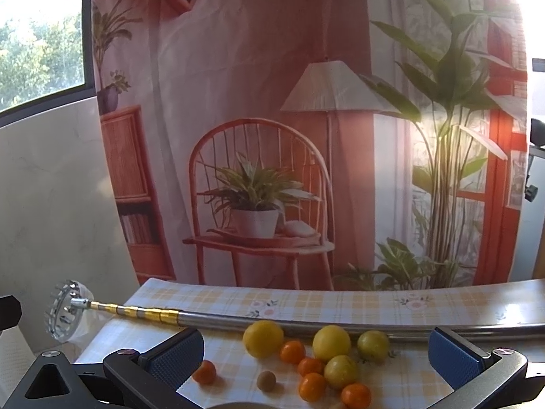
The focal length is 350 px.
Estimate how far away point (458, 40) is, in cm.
63.3
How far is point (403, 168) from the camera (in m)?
0.80
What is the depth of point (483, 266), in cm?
84.6
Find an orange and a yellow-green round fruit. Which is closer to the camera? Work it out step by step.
Orange: at (356, 396), depth ~ 40.0 cm
Yellow-green round fruit: at (330, 340), depth ~ 47.4 cm
Compare the depths: 40.0 < 47.4
Closer: orange
